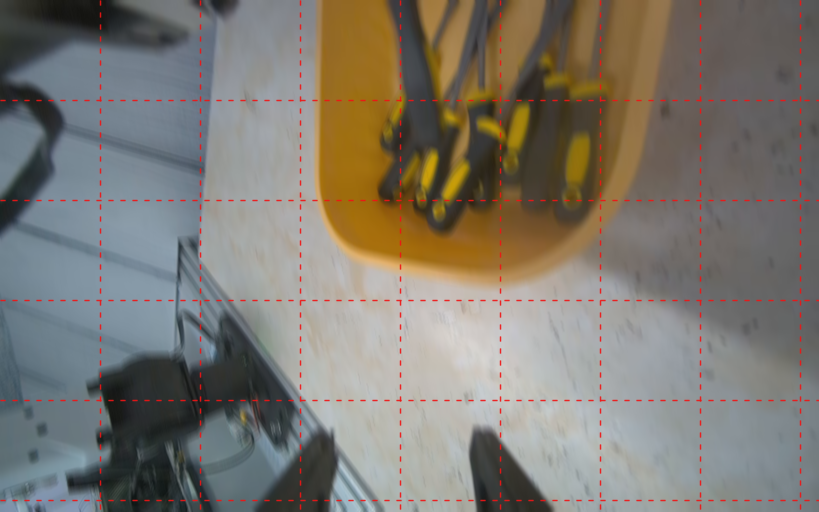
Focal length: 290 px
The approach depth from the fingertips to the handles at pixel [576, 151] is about 86 mm.
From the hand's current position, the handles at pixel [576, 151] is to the right.
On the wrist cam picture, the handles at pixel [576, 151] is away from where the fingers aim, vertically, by 73 mm up.
